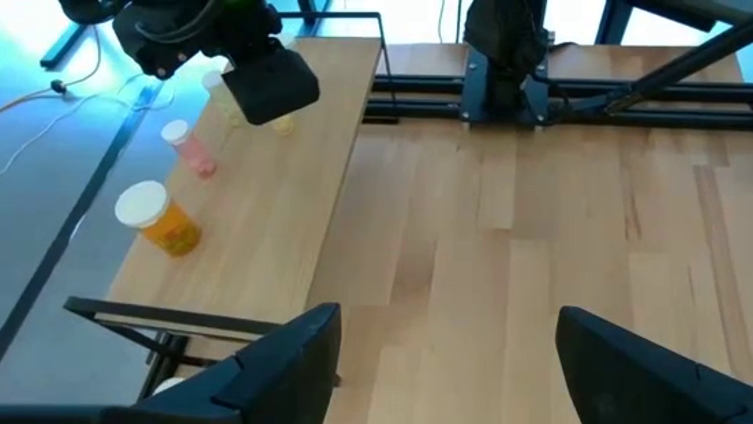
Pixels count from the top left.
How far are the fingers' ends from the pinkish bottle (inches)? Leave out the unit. 17
